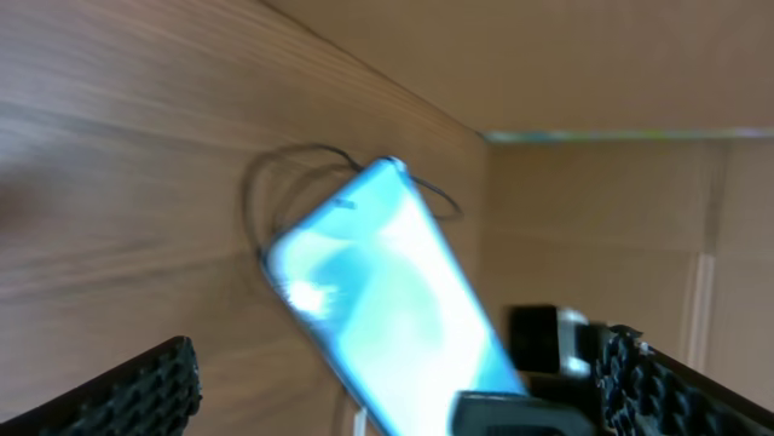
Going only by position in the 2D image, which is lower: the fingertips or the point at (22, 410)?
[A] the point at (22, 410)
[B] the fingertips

A

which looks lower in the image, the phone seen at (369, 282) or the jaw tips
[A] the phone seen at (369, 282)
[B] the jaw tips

B

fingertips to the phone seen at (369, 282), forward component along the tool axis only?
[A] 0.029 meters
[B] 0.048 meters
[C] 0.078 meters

B

